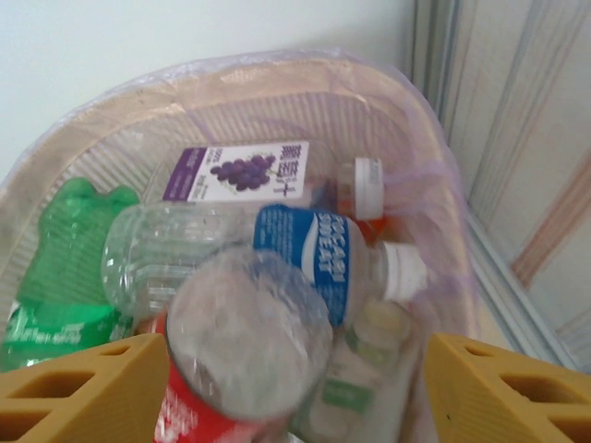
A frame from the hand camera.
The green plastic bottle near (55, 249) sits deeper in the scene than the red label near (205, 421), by 9 cm.
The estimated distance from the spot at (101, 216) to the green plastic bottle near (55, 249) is 3 cm.
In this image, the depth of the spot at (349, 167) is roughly 25 cm.
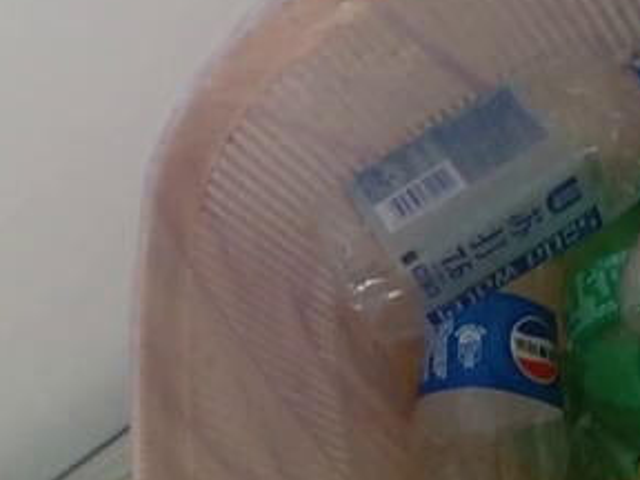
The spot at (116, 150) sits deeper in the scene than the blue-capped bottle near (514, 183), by 28 cm.
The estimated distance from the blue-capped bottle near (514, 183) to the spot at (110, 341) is 49 cm.
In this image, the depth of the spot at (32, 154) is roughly 60 cm.
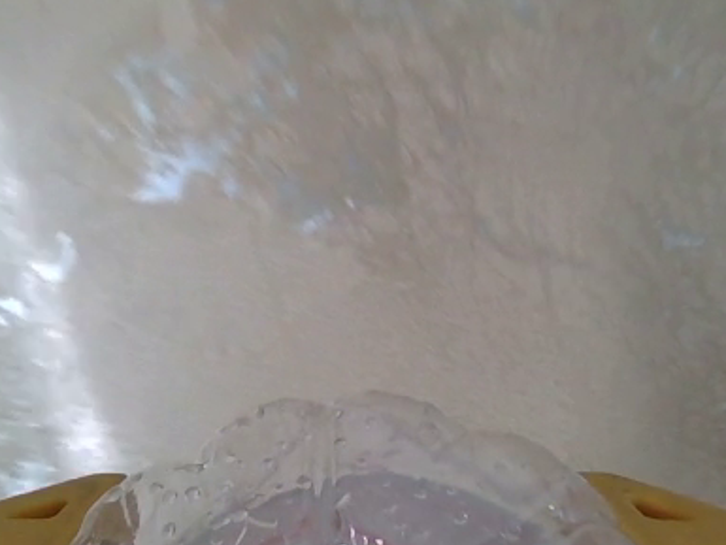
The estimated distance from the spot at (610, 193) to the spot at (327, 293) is 8 cm.
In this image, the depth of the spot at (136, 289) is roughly 22 cm.
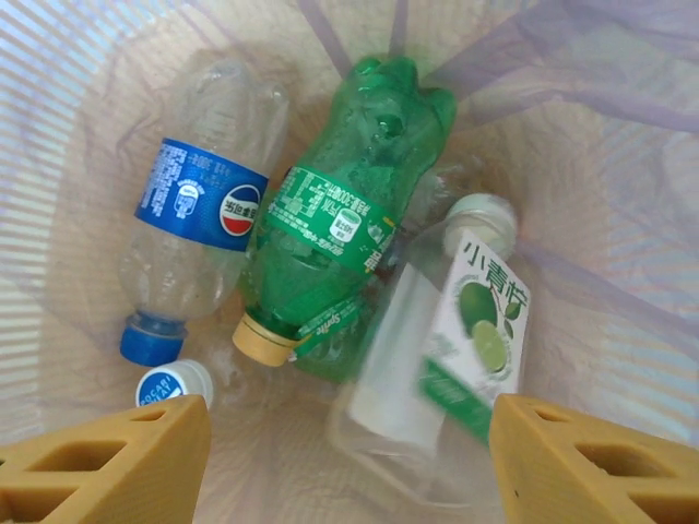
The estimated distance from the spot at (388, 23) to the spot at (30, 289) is 19 cm.
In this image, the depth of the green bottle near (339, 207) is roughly 19 cm.
